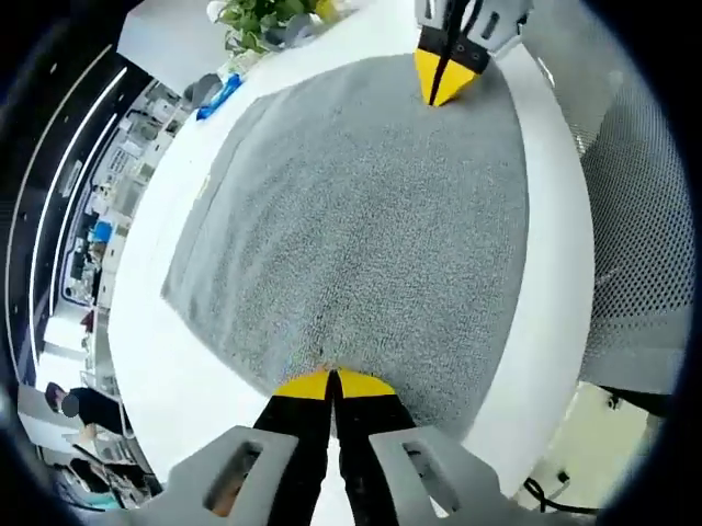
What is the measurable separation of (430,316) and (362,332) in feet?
0.121

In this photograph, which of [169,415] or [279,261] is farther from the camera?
[169,415]

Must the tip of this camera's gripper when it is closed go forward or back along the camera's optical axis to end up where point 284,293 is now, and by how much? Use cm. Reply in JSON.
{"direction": "forward", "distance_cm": 2.6}

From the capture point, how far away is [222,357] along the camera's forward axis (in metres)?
0.168

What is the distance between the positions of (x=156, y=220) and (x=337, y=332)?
20.32 inches

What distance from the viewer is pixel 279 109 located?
9.72 inches

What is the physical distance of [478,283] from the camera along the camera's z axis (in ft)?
0.332

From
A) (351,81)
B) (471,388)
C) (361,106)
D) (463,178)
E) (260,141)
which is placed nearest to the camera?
(471,388)

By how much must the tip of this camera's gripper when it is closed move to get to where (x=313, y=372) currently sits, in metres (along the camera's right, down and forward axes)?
(-0.015, 0.012, 0.001)

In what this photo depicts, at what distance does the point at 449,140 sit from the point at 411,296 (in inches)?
4.23

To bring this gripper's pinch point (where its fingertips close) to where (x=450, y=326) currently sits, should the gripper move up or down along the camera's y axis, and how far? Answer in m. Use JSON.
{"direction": "up", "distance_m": 0.021}

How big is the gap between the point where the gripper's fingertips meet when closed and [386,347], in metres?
0.029

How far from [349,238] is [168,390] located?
304 millimetres

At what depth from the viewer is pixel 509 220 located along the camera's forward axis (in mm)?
100

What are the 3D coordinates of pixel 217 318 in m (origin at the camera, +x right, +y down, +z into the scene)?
(-0.110, 0.046, 0.181)

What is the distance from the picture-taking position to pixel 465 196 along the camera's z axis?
115 mm

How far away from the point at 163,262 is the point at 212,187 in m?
0.151

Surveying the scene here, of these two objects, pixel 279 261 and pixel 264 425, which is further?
pixel 279 261

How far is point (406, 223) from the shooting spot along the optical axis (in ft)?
0.415

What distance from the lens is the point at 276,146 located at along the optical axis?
210 millimetres

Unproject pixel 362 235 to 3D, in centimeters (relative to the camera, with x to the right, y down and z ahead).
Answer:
(1.2, -1.8, 13.6)

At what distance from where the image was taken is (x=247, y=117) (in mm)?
297

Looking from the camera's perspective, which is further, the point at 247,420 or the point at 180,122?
the point at 180,122

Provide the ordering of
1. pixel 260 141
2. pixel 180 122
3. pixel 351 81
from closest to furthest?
pixel 351 81 < pixel 260 141 < pixel 180 122

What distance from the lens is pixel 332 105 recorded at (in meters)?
0.192

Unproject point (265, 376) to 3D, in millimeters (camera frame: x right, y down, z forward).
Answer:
(-52, 76, 141)

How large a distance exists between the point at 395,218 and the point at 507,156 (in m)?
0.089
